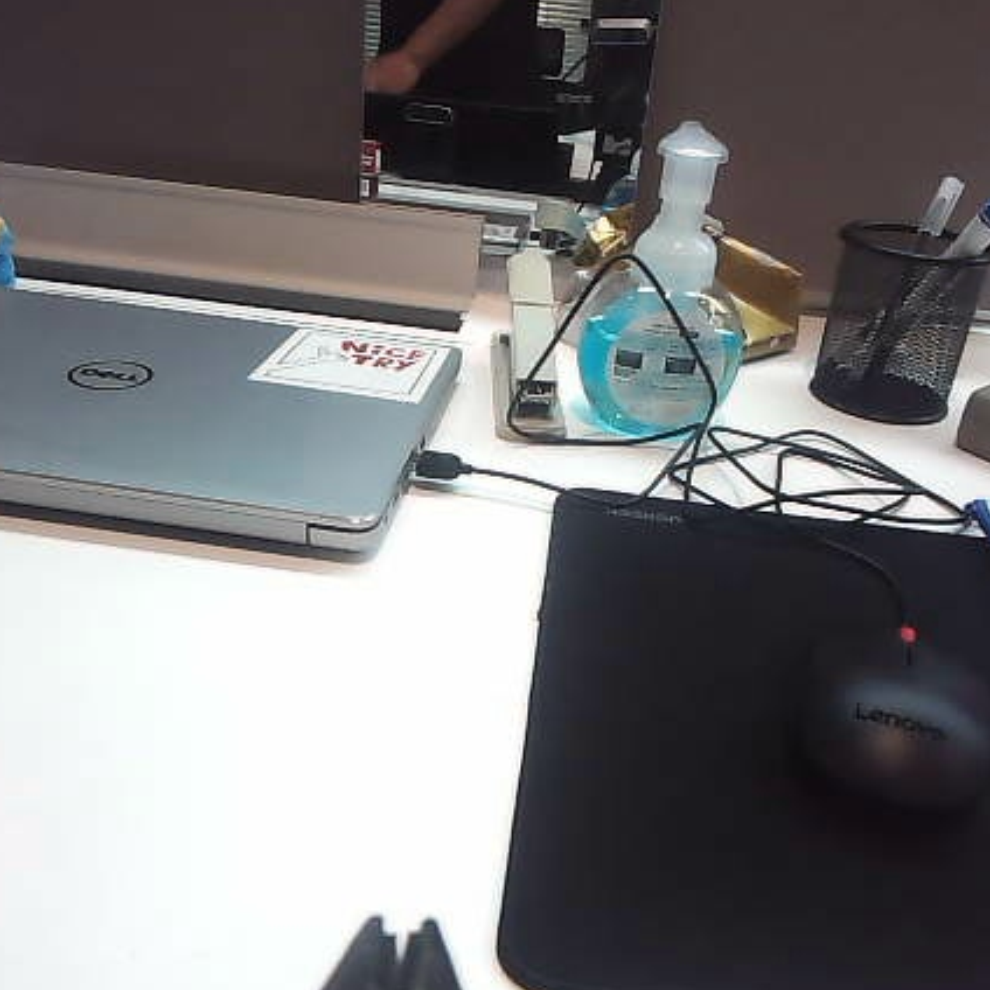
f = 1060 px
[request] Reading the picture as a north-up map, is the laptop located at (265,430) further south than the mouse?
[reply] no
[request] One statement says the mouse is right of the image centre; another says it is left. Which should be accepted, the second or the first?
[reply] the first
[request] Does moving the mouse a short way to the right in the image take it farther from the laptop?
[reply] yes
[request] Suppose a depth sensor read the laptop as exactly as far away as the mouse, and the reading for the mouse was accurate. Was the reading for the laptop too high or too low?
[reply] too low
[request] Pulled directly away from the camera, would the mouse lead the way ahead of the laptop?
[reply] no
